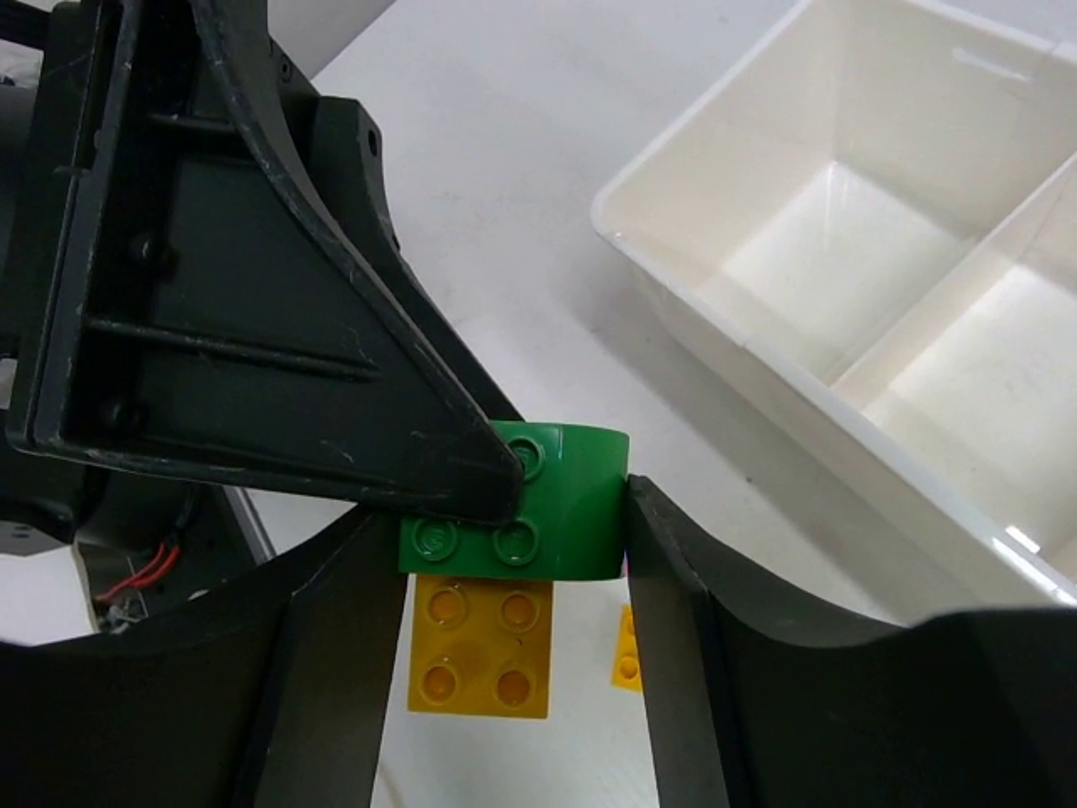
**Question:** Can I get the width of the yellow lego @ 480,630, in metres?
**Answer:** Something like 0.028 metres.

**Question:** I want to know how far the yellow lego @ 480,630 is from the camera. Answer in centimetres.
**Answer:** About 13.8 centimetres.

